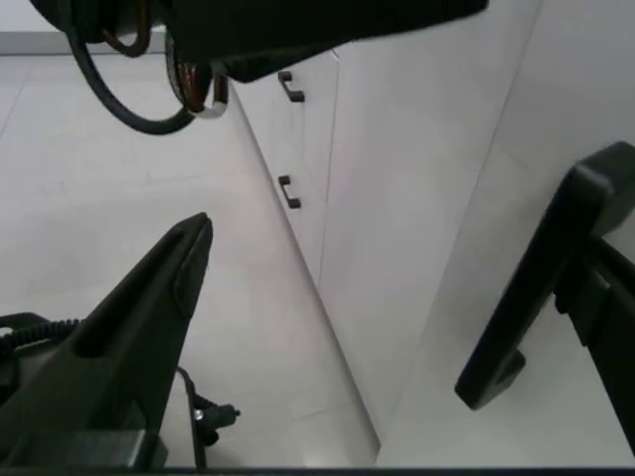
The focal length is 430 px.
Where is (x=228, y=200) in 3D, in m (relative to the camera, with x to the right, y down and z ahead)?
(-0.234, -0.098, 1.152)

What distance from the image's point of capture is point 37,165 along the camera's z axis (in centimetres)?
131.1

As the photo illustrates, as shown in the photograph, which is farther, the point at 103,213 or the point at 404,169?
the point at 103,213

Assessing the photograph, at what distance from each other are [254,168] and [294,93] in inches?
21.73

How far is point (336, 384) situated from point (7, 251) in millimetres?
846

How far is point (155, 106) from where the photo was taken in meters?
1.475

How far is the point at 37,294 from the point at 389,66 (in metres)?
0.908

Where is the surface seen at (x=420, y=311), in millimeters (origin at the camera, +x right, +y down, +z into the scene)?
(99, 71, 414)

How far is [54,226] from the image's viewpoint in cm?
111.4

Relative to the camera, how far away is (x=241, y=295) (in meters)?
0.937

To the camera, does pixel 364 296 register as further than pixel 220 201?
No

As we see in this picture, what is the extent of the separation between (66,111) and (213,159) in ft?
2.102

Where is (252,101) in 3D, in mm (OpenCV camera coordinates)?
(-184, -385, 1228)

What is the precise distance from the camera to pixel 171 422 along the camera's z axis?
1.659 feet

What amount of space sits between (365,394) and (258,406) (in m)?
0.223

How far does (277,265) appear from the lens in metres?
0.990

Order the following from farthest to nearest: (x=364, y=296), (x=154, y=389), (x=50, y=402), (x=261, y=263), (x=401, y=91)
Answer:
(x=261, y=263) > (x=364, y=296) > (x=401, y=91) > (x=154, y=389) > (x=50, y=402)

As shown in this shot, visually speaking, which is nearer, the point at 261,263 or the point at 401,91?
the point at 401,91

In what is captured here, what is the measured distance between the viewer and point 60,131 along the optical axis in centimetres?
144.3

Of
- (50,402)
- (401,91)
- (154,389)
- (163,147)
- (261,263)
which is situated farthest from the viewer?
(163,147)

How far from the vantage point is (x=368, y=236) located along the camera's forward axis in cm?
52.5

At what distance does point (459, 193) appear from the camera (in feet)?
1.039

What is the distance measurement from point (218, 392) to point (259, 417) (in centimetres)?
9.1
